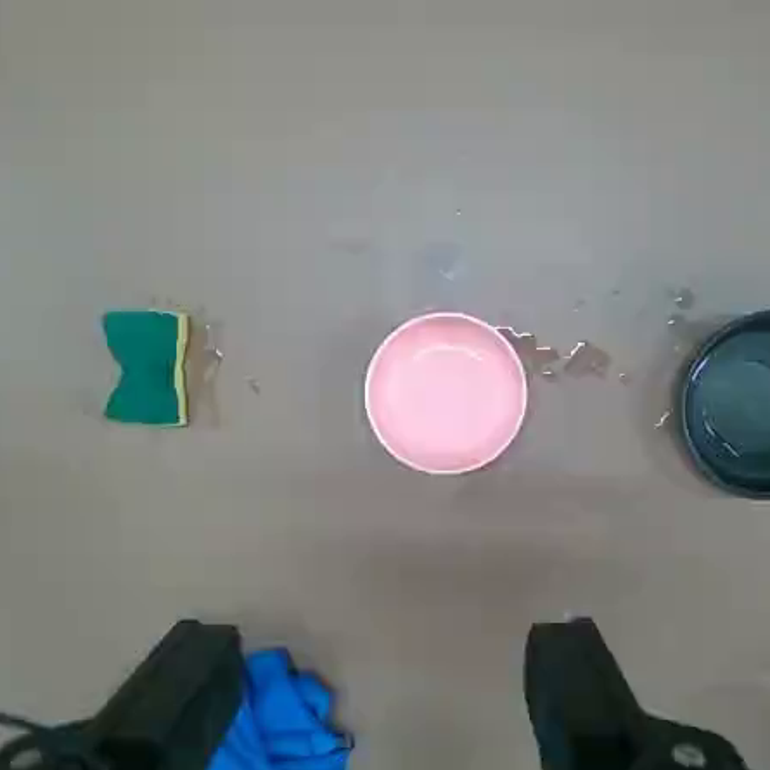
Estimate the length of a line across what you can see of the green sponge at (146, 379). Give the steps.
Actual size ≈ 10.0 cm
Edges: (146, 310), (146, 423)
Size in the image = 423 - 310 = 113 px
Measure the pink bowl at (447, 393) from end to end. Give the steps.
Actual size ≈ 13.9 cm
Edges: (365, 393), (526, 393)
Size in the image = 526 - 365 = 161 px
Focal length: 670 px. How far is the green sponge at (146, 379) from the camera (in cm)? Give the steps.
Depth = focal length * actual size / size in the image = 670 * 10.0 / 113 = 59.3 cm
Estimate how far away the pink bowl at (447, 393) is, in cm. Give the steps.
Depth = focal length * actual size / size in the image = 670 * 13.9 / 161 = 57.8 cm
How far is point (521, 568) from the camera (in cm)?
63.1
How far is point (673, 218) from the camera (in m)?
0.58
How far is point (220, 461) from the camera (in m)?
0.63
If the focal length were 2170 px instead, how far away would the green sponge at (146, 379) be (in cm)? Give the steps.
Depth = focal length * actual size / size in the image = 2170 * 10.0 / 113 = 192.0 cm
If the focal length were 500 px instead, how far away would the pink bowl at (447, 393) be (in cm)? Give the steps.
Depth = focal length * actual size / size in the image = 500 * 13.9 / 161 = 43.2 cm
